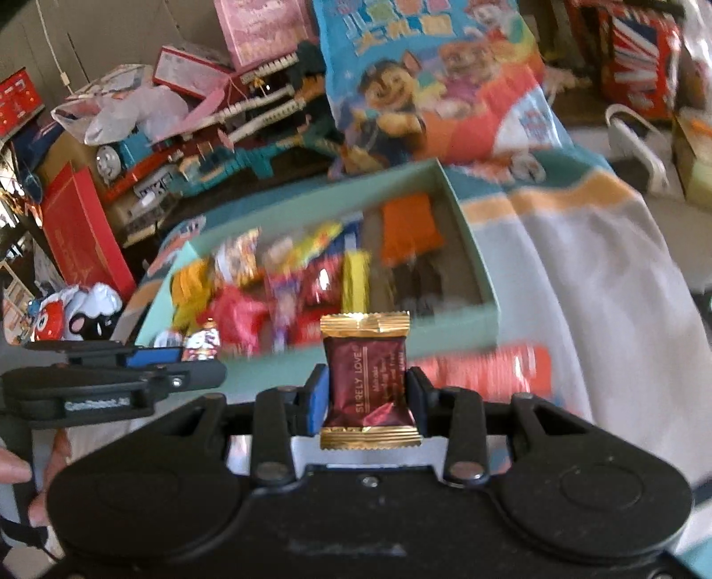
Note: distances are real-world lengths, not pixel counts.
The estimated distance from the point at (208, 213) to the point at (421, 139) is 0.464 m.
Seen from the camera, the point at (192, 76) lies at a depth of 0.673 m.
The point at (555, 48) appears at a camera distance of 0.617 m.
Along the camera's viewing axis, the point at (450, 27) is 0.435 m out.
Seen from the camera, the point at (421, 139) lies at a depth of 0.430 m.
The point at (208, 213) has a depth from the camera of 0.632 m.
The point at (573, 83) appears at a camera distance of 0.544 m.
